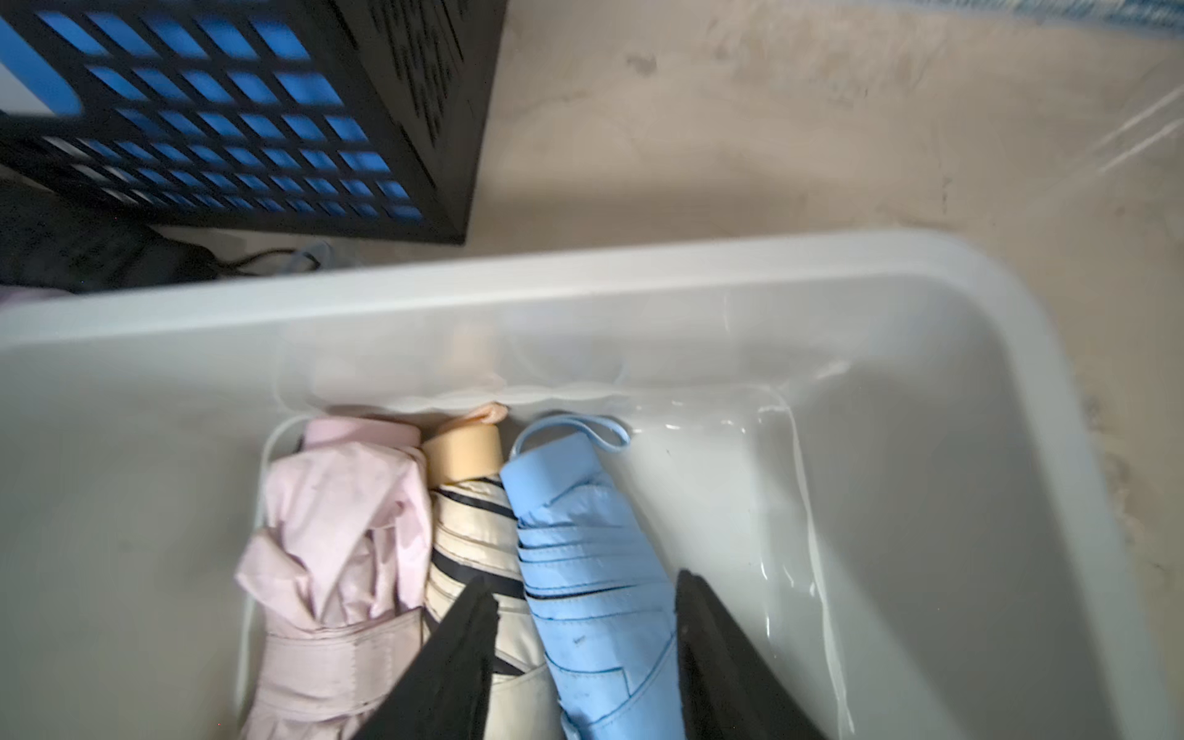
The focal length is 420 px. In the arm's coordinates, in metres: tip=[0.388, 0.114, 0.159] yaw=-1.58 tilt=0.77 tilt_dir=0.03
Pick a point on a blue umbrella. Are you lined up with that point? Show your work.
Blue umbrella: at (590, 565)
Going straight down, the gripper lands at: (595, 559)
Error right in the picture ≈ -0.003 m
Error up in the picture ≈ -0.003 m
Picture right, in the arm's axes = (cos(yaw), sin(yaw)) = (cos(-1.58), sin(-1.58)) = (-0.009, -1.000)
Picture up, in the arm's axes = (-sin(yaw), cos(yaw)) = (1.000, -0.009)
Move = error right * picture right + error up * picture up = -0.003 * (-0.009, -1.000) + (-0.003) * (1.000, -0.009) = (-0.003, 0.003) m
New position = tip + move = (0.388, 0.114) + (-0.003, 0.003) = (0.385, 0.117) m
Length of the move = sqrt((-0.003)^2 + 0.003^2) = 0.004 m
Lined up (within 0.02 m)? 0.004 < 0.02, so yes
